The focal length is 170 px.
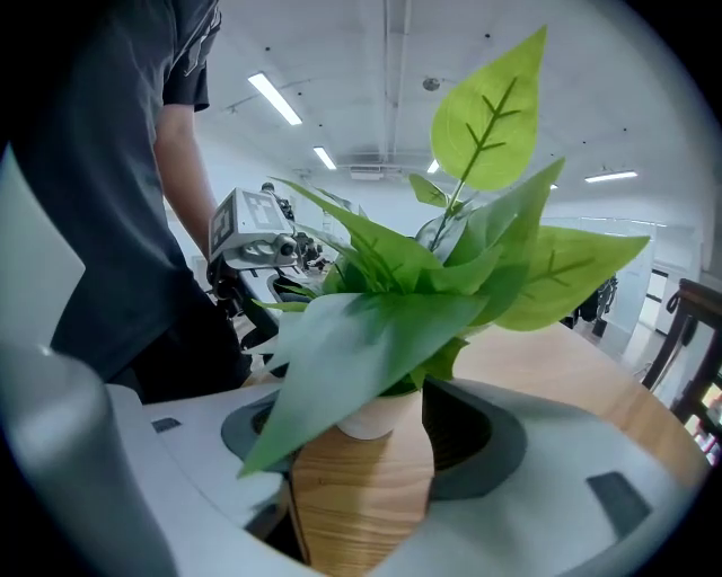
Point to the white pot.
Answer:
[372, 418]

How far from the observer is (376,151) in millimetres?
3761

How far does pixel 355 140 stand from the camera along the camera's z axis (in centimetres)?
327.0

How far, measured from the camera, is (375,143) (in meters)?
3.412

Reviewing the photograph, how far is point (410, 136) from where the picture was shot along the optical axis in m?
3.149

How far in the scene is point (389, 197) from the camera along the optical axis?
4.925 metres

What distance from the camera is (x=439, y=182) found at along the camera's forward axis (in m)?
4.252

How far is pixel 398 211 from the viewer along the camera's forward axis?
4993 mm

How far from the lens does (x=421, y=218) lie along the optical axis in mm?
4894
